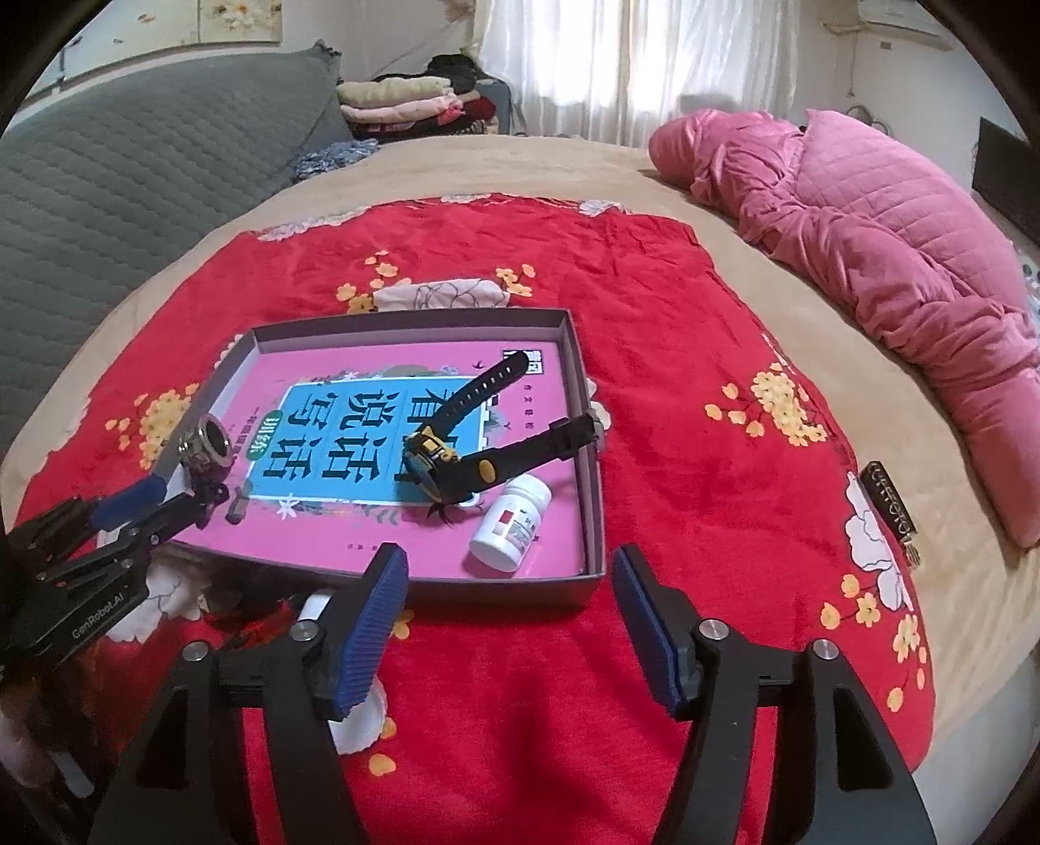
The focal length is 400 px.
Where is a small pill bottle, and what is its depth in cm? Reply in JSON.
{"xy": [500, 544], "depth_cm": 18.3}
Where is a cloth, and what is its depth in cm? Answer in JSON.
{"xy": [511, 717], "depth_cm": 15.7}
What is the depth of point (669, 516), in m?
0.231
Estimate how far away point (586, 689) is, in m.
0.165
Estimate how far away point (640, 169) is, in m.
0.922
